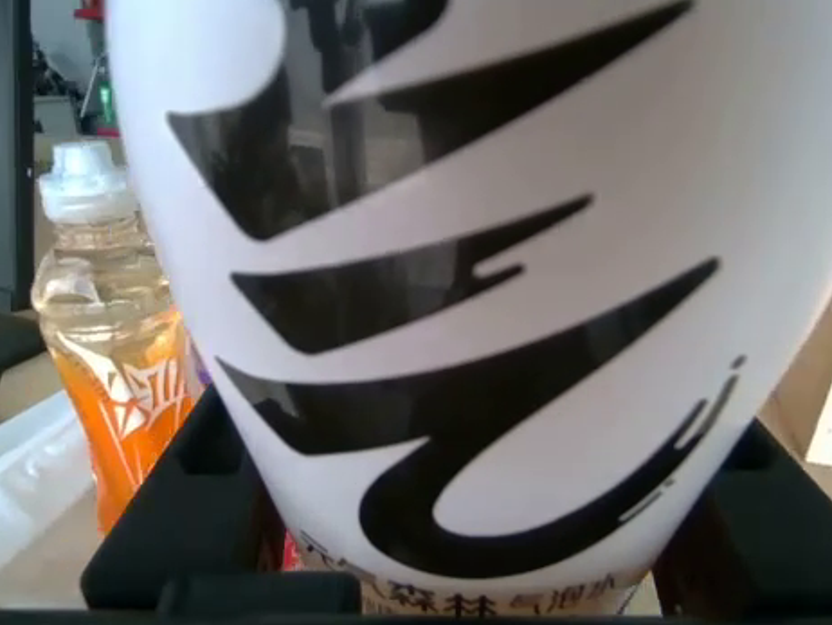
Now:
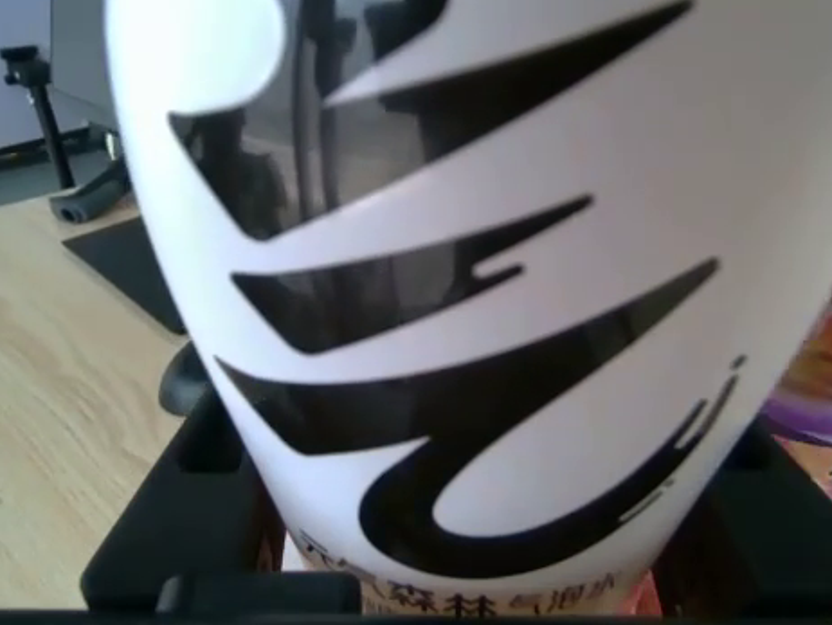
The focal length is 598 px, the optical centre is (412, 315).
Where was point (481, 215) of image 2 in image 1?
moved
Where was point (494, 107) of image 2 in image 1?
on the gripper
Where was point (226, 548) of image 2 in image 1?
on the gripper
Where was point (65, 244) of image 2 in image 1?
out of view
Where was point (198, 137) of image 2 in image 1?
on the gripper
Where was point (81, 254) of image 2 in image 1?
out of view
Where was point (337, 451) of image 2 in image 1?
on the gripper
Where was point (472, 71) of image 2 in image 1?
moved
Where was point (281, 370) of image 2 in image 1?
on the gripper
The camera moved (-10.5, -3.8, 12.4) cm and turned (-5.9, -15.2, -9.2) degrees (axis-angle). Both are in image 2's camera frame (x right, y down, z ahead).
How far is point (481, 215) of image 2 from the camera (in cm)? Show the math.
In image 1: it moved, so can't triangulate
Depth by eye: about 4.6 cm
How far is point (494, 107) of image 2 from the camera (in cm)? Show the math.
In image 1: it moves with the camera, so can't triangulate
Depth by eye: about 4.2 cm
